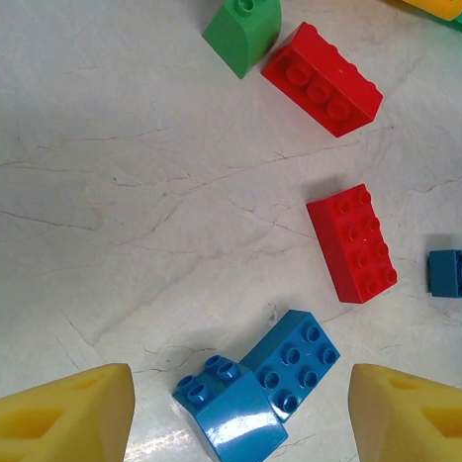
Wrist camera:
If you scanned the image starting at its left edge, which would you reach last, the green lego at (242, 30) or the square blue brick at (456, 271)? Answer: The square blue brick
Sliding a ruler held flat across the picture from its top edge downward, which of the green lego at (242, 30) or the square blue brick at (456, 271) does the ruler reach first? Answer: The green lego
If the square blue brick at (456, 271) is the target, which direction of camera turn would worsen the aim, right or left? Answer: Left
